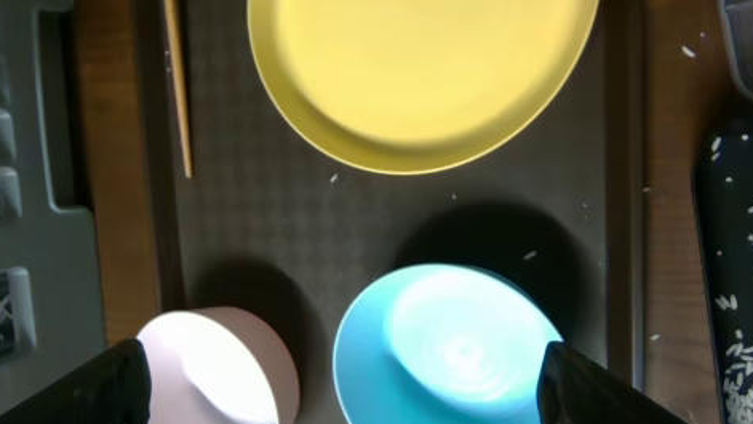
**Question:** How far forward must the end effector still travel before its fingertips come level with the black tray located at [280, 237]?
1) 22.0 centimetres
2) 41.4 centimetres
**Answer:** 1

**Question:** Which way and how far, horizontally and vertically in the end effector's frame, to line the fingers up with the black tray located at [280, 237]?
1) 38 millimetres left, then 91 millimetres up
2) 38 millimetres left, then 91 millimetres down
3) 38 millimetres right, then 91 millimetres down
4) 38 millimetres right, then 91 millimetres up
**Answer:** 2

